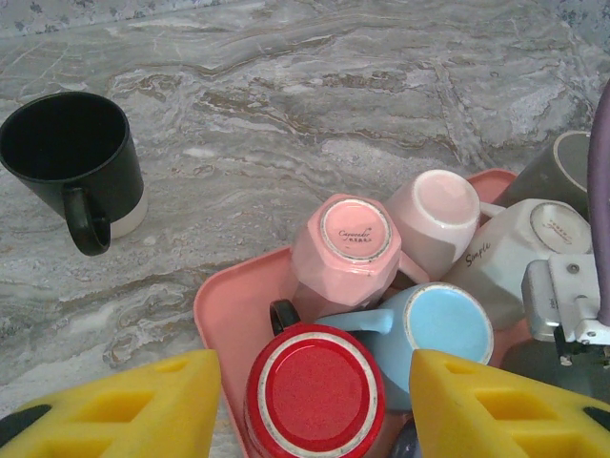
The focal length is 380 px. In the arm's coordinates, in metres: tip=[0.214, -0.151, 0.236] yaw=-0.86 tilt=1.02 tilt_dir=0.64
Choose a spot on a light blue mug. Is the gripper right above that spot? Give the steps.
Light blue mug: at (439, 317)
Going straight down, the gripper lands at: (286, 424)
Gap right in the picture ≈ 0.091 m
Gap up in the picture ≈ 0.059 m
Picture right, in the arm's axes = (cos(yaw), sin(yaw)) = (cos(-0.86), sin(-0.86)) = (0.652, -0.758)
Picture up, in the arm's axes = (-sin(yaw), cos(yaw)) = (0.758, 0.652)
Move = gap right * picture right + gap up * picture up = 0.091 * (0.652, -0.758) + 0.059 * (0.758, 0.652) = (0.104, -0.031) m
New position = tip + move = (0.214, -0.151) + (0.104, -0.031) = (0.318, -0.182) m
Length of the move = sqrt(0.104^2 + (-0.031)^2) = 0.109 m
Lined up (within 0.02 m)? 0.109 >= 0.02, so no
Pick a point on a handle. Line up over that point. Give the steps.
Handle: at (88, 221)
Going straight down, the gripper lands at: (286, 424)
Gap right in the picture ≈ -0.142 m
Gap up in the picture ≈ 0.123 m
Picture right, in the arm's axes = (cos(yaw), sin(yaw)) = (cos(-0.86), sin(-0.86)) = (0.652, -0.758)
Picture up, in the arm's axes = (-sin(yaw), cos(yaw)) = (0.758, 0.652)
Move = gap right * picture right + gap up * picture up = -0.142 * (0.652, -0.758) + 0.123 * (0.758, 0.652) = (0.001, 0.188) m
New position = tip + move = (0.214, -0.151) + (0.001, 0.188) = (0.215, 0.037) m
Length of the move = sqrt(0.001^2 + 0.188^2) = 0.188 m
Lined up before the move (within 0.02 m)? 0.188 >= 0.02, so no
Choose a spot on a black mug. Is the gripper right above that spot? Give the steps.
Black mug: at (67, 143)
Going straight down, the gripper lands at: (286, 424)
Gap right in the picture ≈ -0.190 m
Gap up in the picture ≈ 0.204 m
Picture right, in the arm's axes = (cos(yaw), sin(yaw)) = (cos(-0.86), sin(-0.86)) = (0.652, -0.758)
Picture up, in the arm's axes = (-sin(yaw), cos(yaw)) = (0.758, 0.652)
Move = gap right * picture right + gap up * picture up = -0.190 * (0.652, -0.758) + 0.204 * (0.758, 0.652) = (0.031, 0.277) m
New position = tip + move = (0.214, -0.151) + (0.031, 0.277) = (0.245, 0.126) m
Length of the move = sqrt(0.031^2 + 0.277^2) = 0.279 m
Lined up (within 0.02 m)? 0.279 >= 0.02, so no
